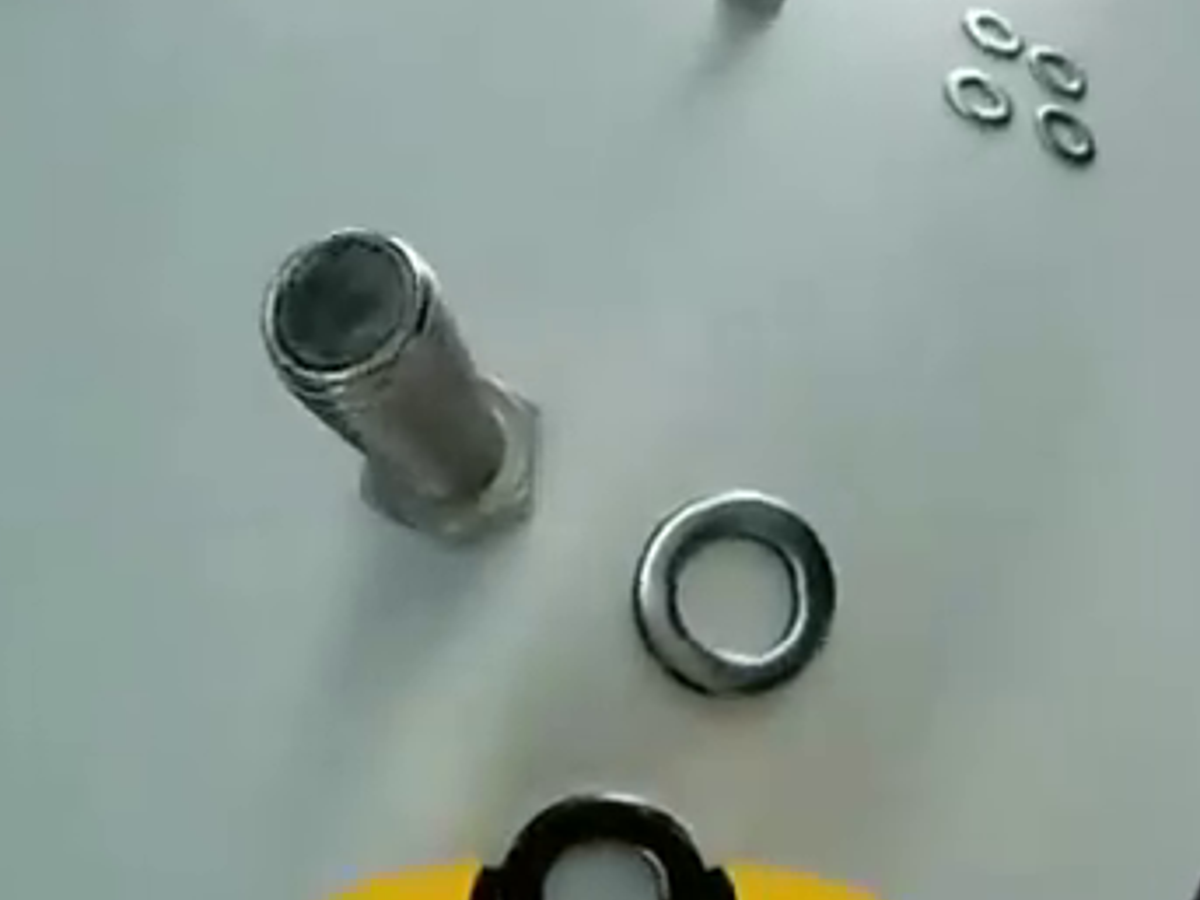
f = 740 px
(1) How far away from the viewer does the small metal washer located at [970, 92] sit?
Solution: 14.6 cm
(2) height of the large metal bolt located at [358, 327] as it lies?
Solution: 6.6 cm
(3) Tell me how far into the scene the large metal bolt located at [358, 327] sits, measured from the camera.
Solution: 6.8 cm
